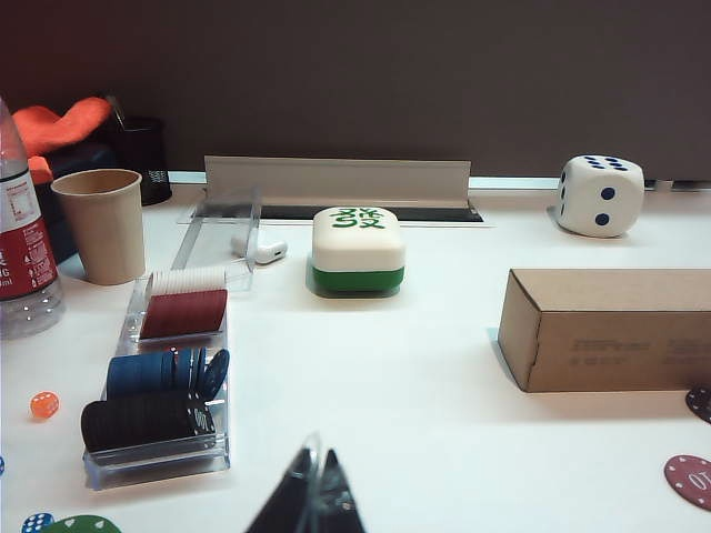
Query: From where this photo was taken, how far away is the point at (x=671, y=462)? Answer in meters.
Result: Approximately 0.305m
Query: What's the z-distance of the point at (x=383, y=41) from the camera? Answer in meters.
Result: Approximately 0.657m
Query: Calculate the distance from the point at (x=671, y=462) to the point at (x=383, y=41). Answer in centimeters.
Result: Approximately 56.5cm
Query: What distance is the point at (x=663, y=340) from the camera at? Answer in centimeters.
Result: Approximately 34.7cm
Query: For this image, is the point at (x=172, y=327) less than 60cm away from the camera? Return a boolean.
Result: True
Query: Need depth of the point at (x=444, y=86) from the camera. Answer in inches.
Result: Approximately 27.1in
